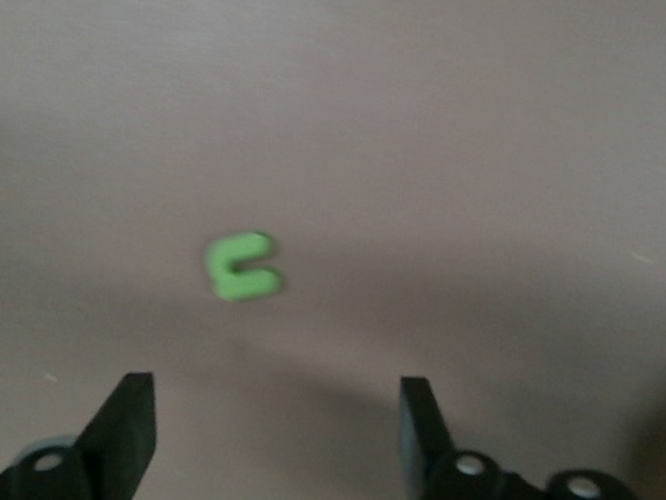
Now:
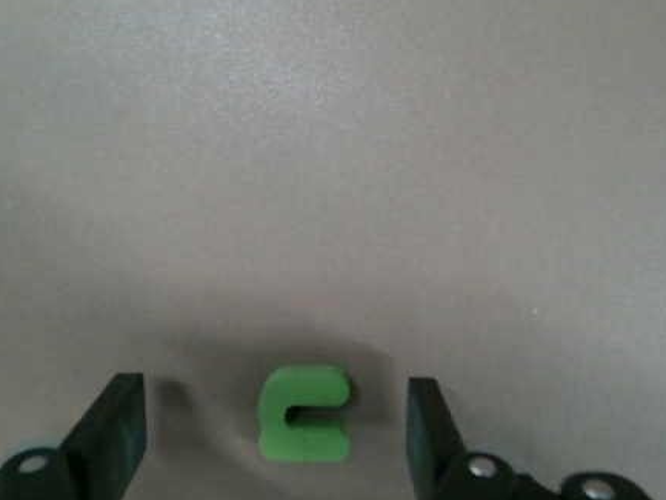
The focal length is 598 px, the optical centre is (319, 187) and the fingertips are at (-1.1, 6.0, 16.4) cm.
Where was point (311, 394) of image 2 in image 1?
[242, 250]
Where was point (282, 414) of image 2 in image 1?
[224, 266]
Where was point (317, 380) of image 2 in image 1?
[246, 241]
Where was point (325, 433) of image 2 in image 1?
[260, 276]
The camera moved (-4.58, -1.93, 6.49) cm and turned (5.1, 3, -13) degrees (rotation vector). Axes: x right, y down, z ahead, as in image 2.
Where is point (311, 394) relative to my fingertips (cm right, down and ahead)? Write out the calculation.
In image 1: (242, 250)
Lens distortion: small
Without the rotation = (242, 250) rotated by (-5.1, -3, 13) degrees = (190, 282)
Disparity in x = 190 − 311 = -121 px
Pixels from centre = 190 − 319 = -129 px
Depth = (focal length × move right − pixels from centre × move ahead) / disparity = (598 × (-4.58) − (-129) × 6.49) / (-121) = (-2738.84 − (-837.21)) / (-121) = -1901.63 / (-121) = 15.7 cm
Right of the camera = (x − centre x) × depth / focal length = (311 − 319) × 15.7 / 598 = -0.2 cm
Down from the camera = (y − centre y) × depth / focal length = (394 − 187) × 15.7 / 598 = 5.4 cm
From the fingertips = (right, down, depth) − fingertips = (-0.2, 5.4, 15.7) − (-1.1, 6.0, 16.4) = (0.9, -0.6, -0.7) cm
If I closed now, would that point be between the fingertips? yes
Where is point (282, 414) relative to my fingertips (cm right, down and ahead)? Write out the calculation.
In image 1: (224, 266)
Lens distortion: small
Without the rotation = (224, 266) rotated by (-5.1, -3, 13) degrees = (168, 294)
Disparity in y = 294 − 414 = -120 px
Pixels from centre = 294 − 187 = 107 px
Depth = (focal length × move down − pixels from centre × move ahead) / disparity = (598 × (-1.93) − 107 × 6.49) / (-120) = (-1154.14 − 694.43) / (-120) = -1848.57 / (-120) = 15.4 cm
Right of the camera = (x − centre x) × depth / focal length = (282 − 319) × 15.4 / 598 = -1.0 cm
Down from the camera = (y − centre y) × depth / focal length = (414 − 187) × 15.4 / 598 = 5.8 cm
From the fingertips = (right, down, depth) − fingertips = (-1.0, 5.8, 15.4) − (-1.1, 6.0, 16.4) = (0.1, -0.2, -1.0) cm
If I closed now, would that point be between the fingertips? yes
